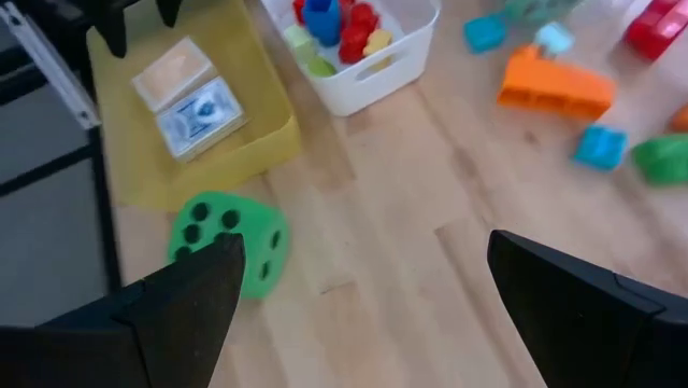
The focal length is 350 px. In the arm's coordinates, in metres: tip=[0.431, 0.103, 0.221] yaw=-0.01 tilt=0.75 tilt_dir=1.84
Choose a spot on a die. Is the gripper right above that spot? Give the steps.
Die: pixel (253, 225)
Spot straight below the gripper: (415, 297)
Error right in the image ≈ -0.123 m
Error up in the image ≈ 0.054 m
Image right, in the arm's axes = (cos(yaw), sin(yaw)) = (cos(-0.01), sin(-0.01)) = (1.000, -0.010)
Image up, in the arm's axes = (-sin(yaw), cos(yaw)) = (0.010, 1.000)
Move = error right × image right + error up × image up = -0.123 × (1.000, -0.010) + 0.054 × (0.010, 1.000) = (-0.122, 0.055) m
Target = tip + move = (0.431, 0.103) + (-0.122, 0.055) = (0.309, 0.158) m
Distance to move = √((-0.122)² + 0.055²) = 0.134 m
Lined up (within 0.02 m)? 0.134 ≥ 0.02, so no
